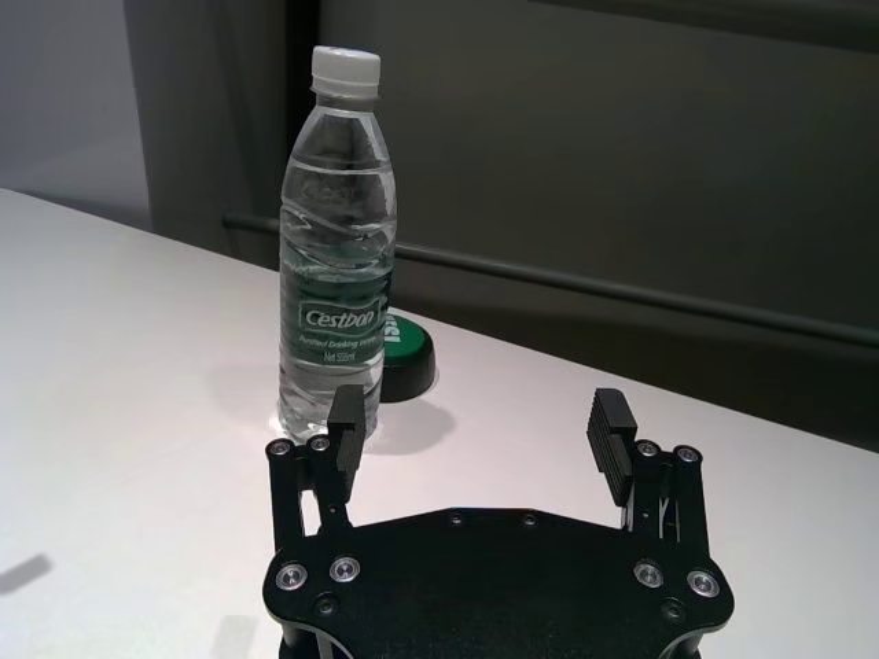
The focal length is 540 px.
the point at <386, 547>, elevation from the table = 13.7 centimetres
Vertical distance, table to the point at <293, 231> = 13.3 centimetres
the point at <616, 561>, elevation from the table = 13.9 centimetres
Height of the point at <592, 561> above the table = 13.9 centimetres
